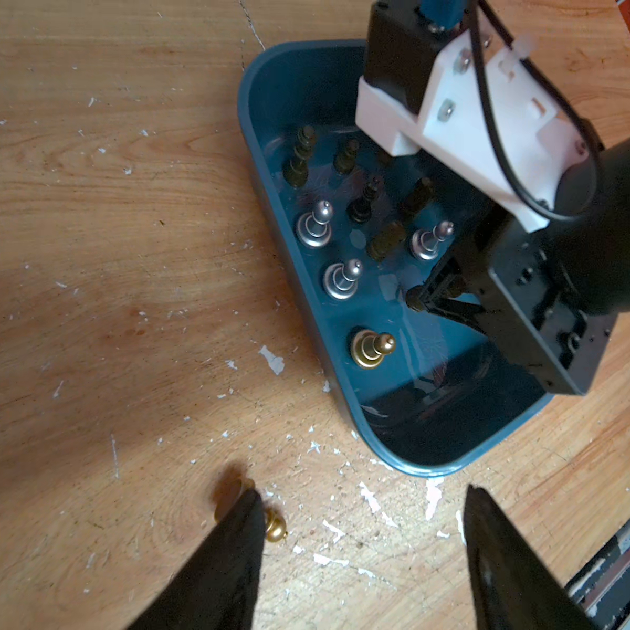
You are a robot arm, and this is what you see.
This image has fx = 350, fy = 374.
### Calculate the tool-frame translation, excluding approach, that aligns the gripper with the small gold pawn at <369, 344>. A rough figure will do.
Go 1 cm to the right and 4 cm down.

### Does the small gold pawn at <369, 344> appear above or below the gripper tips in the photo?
In the photo, the small gold pawn at <369, 344> is above the gripper tips.

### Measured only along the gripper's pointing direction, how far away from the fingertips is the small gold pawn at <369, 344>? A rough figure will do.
The small gold pawn at <369, 344>: 14 cm.

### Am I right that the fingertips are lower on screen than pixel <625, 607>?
No.

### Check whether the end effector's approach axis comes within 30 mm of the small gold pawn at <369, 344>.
No

